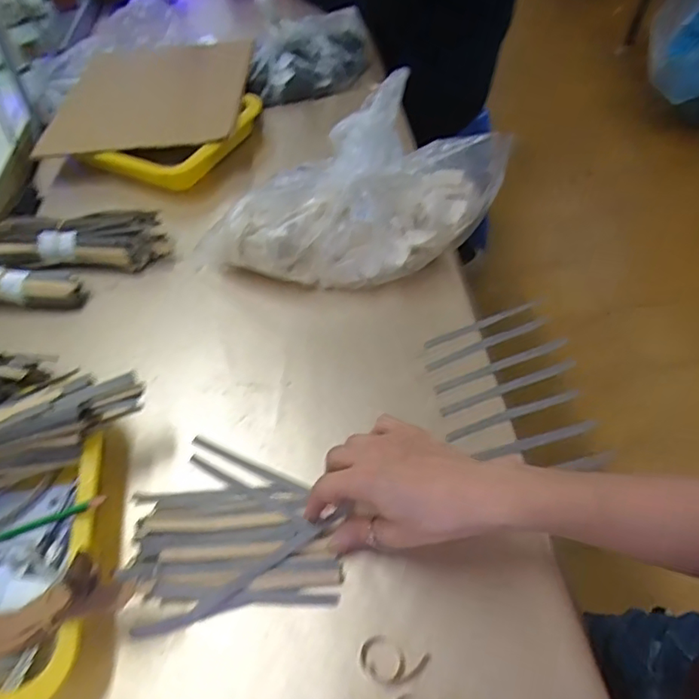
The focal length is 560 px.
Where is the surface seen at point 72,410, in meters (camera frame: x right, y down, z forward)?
(-0.215, 0.047, 0.434)

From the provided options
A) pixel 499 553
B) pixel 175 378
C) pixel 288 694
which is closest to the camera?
pixel 288 694

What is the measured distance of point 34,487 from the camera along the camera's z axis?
46.7cm

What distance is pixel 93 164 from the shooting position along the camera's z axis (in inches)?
28.80

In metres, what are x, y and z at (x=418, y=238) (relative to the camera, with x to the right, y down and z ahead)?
(0.068, -0.110, 0.551)

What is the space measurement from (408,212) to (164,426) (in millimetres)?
313

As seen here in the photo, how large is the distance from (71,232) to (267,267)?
0.228m

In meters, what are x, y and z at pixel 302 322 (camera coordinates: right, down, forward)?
(-0.048, -0.028, 0.565)

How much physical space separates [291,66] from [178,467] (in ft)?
2.056

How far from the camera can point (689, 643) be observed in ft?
1.370

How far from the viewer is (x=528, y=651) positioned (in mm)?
375

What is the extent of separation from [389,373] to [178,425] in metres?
0.197

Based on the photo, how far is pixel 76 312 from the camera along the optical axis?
0.601 m

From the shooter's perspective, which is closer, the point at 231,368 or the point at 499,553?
the point at 499,553

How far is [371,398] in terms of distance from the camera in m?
0.493

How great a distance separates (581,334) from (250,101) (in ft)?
3.430

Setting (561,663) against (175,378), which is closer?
(561,663)

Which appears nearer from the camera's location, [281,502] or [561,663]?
[561,663]

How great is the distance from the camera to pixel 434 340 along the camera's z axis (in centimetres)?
54.0

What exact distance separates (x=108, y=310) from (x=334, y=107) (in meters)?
0.446

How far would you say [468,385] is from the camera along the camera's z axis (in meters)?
0.505

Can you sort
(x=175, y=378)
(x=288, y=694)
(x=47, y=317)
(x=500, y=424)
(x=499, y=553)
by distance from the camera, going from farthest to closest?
(x=47, y=317) > (x=175, y=378) > (x=500, y=424) > (x=499, y=553) > (x=288, y=694)

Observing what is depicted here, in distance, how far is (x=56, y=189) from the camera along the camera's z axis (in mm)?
735
